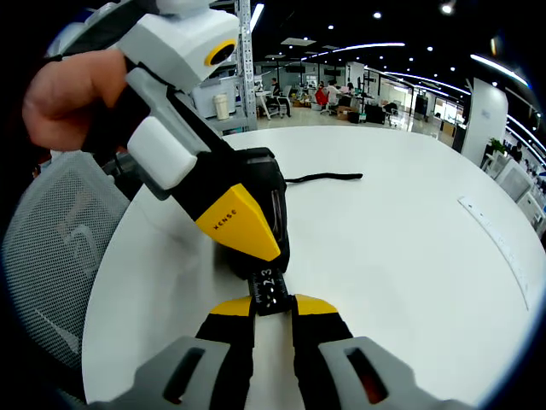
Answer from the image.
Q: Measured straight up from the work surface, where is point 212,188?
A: 91 millimeters.
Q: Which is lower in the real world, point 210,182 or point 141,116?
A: Point 210,182.
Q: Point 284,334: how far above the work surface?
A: 0 millimeters.
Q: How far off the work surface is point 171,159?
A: 109 millimeters.
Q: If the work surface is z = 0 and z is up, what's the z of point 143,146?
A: 119 millimeters.
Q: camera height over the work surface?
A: 133 millimeters.
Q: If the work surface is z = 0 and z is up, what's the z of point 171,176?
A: 102 millimeters.
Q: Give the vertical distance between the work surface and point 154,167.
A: 108 millimeters.
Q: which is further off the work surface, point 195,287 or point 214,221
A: Point 214,221.
